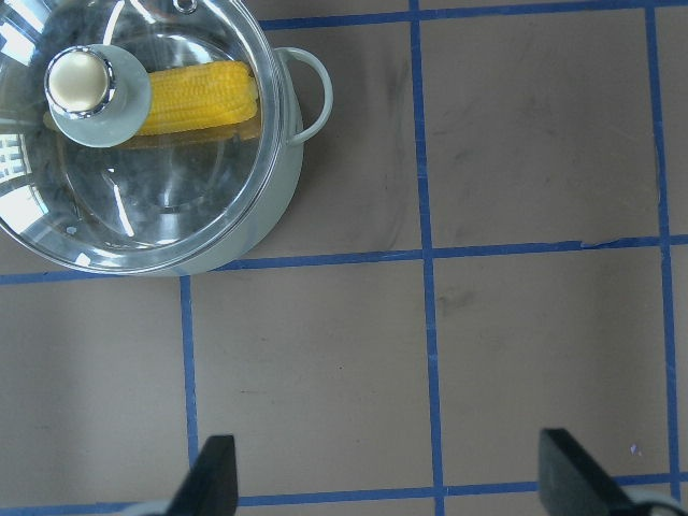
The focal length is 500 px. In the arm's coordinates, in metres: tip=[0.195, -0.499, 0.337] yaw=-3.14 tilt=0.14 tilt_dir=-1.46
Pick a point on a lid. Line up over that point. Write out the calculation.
Lid: at (162, 205)
Going straight down, the gripper lands at: (365, 331)
Offset right in the image ~ -0.182 m
Offset up in the image ~ 0.122 m
Image right, in the arm's axes = (cos(yaw), sin(yaw)) = (cos(-3.14), sin(-3.14)) = (-1.000, -0.002)
Image up, in the arm's axes = (-sin(yaw), cos(yaw)) = (0.002, -1.000)
Move = offset right * image right + offset up * image up = -0.182 * (-1.000, -0.002) + 0.122 * (0.002, -1.000) = (0.182, -0.122) m
Goal = tip + move = (0.195, -0.499) + (0.182, -0.122) = (0.377, -0.621) m
Distance to move = sqrt(0.182**2 + (-0.122)**2) = 0.219 m
Already lined up (within 0.02 m)? 0.219 >= 0.02, so no
